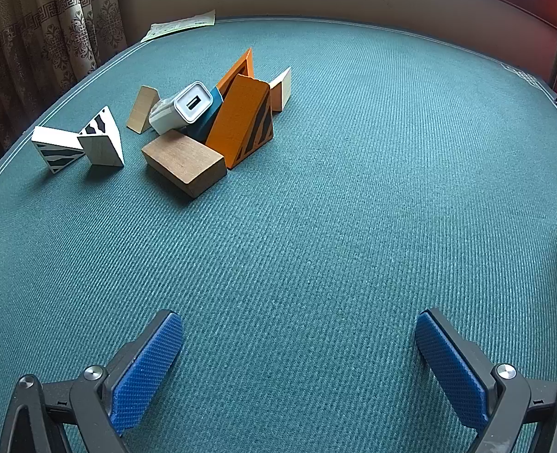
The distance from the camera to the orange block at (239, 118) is 166 mm.
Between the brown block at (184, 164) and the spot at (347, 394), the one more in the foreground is the spot at (347, 394).
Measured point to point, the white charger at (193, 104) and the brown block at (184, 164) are 48 mm apart.
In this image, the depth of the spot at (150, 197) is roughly 163 mm.
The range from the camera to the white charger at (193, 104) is 173 mm.
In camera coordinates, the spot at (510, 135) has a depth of 187 mm.
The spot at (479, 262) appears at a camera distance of 120 mm.
